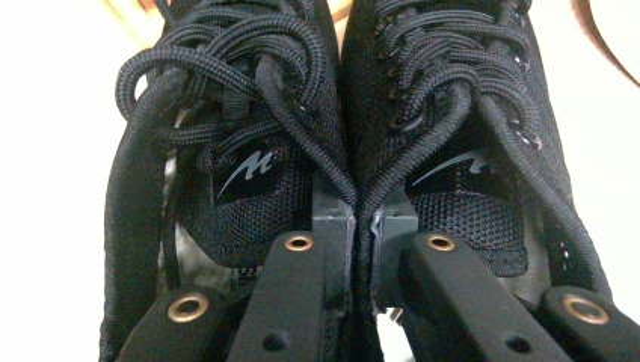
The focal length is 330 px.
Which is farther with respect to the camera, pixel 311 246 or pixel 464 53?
pixel 464 53

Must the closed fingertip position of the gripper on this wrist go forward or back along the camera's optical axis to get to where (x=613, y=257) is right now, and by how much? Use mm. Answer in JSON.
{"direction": "forward", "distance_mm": 61}

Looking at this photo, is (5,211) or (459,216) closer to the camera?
(459,216)

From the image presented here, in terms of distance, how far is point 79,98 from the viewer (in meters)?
0.216

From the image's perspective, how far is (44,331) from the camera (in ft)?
0.599

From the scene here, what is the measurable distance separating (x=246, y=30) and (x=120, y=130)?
155 mm

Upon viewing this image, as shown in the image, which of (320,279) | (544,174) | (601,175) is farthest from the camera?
(601,175)

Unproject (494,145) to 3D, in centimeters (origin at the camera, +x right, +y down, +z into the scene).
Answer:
(4.8, -1.0, 9.0)

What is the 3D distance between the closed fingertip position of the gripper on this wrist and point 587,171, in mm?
162

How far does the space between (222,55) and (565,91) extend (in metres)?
0.207

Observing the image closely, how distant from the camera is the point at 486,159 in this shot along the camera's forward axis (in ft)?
0.302

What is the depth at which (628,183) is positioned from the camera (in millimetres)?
184

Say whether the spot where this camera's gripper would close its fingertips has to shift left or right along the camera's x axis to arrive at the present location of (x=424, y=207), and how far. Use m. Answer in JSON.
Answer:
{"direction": "right", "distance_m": 0.020}

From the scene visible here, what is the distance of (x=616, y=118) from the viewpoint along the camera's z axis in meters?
0.193

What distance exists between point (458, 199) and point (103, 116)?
0.222 meters

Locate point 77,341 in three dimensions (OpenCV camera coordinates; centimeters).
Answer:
(-13.5, 8.9, 18.0)

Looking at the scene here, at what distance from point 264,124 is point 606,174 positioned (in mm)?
201

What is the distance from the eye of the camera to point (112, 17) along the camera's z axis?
22.8cm

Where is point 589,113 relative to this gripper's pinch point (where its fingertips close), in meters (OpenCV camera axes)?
(0.152, -0.048, 0.081)

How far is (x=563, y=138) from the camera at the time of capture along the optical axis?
0.192 m

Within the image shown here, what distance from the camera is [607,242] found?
0.177 m

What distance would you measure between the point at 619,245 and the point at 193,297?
8.60 inches

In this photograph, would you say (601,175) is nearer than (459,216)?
No

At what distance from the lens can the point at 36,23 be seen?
0.233 metres

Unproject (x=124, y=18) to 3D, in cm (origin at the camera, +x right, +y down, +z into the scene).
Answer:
(-13.2, -11.0, 21.9)

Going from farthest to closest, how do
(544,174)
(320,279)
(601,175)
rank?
(601,175), (544,174), (320,279)
